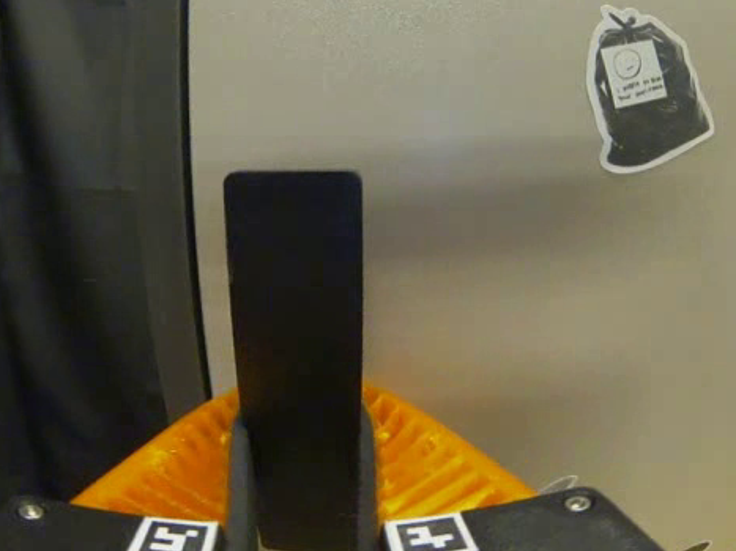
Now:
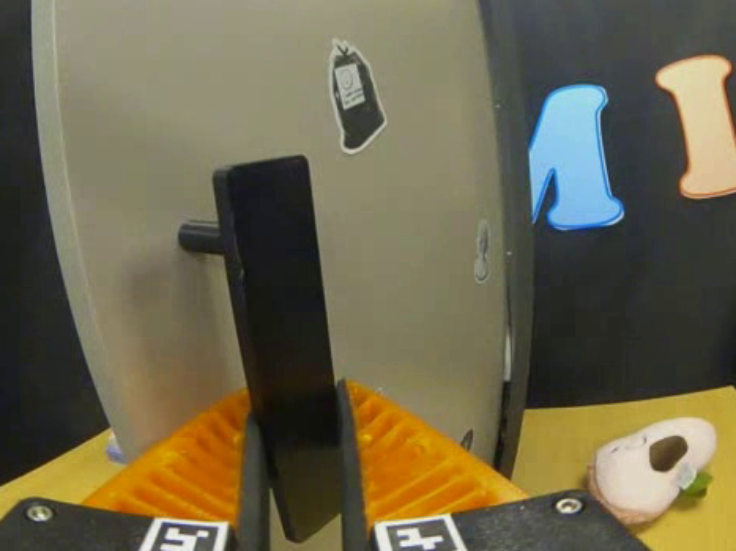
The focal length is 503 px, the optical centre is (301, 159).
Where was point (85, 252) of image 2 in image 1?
moved
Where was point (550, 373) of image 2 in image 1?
hidden
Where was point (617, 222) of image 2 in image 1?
hidden
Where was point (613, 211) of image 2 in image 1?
hidden
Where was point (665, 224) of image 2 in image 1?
hidden
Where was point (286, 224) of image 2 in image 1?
moved
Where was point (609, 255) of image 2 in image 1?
hidden
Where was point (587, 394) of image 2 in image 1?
hidden
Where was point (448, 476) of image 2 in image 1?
on the gripper
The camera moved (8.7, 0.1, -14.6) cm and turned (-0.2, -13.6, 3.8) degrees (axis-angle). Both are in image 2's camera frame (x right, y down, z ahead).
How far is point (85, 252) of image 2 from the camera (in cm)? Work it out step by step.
In image 1: it moved, so can't triangulate
Depth ≈ 11.5 cm
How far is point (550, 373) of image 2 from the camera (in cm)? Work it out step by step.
In image 1: hidden, so can't triangulate
Depth ≈ 83.2 cm
